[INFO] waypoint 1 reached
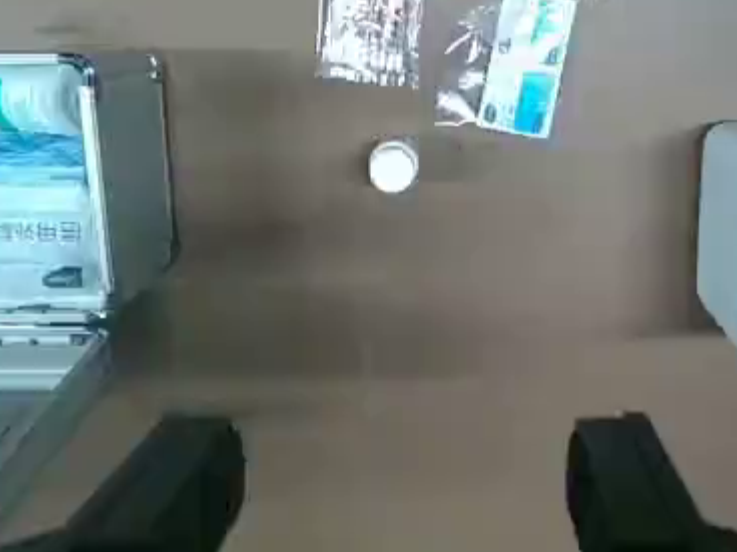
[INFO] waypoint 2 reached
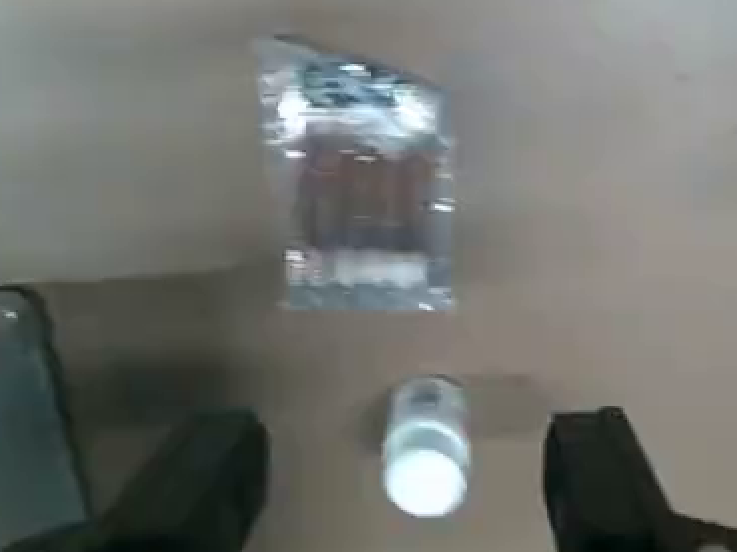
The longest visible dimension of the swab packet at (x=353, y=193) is 11 centimetres.
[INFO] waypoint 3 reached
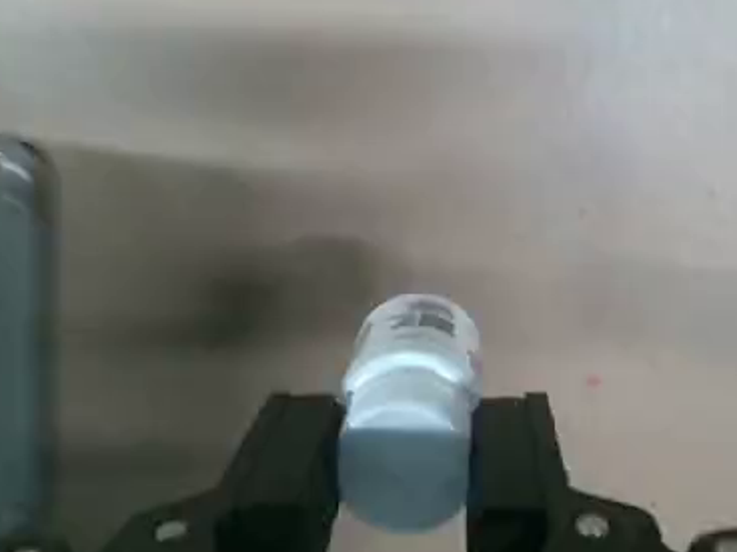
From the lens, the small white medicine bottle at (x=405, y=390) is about 13 centimetres away.
